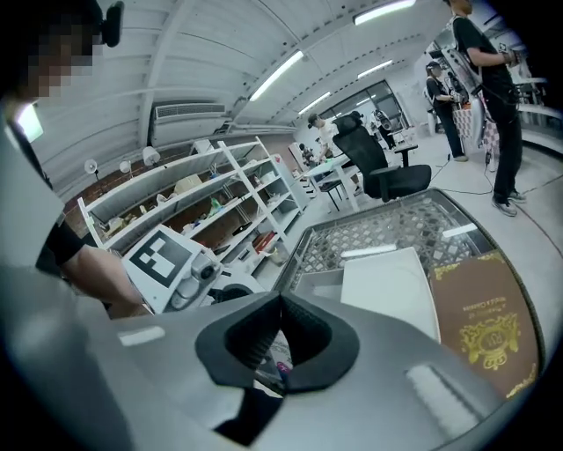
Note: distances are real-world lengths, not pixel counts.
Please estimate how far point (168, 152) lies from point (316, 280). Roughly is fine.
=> 2.8 m
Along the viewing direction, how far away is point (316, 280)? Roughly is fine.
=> 0.3 m
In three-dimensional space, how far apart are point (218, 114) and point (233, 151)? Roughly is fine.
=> 0.8 m
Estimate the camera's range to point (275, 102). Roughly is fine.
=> 2.9 m
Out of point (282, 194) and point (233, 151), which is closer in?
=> point (233, 151)
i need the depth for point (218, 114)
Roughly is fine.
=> 1.8 m
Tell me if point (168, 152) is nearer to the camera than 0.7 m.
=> no
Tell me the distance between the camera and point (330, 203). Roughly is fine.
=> 2.6 m
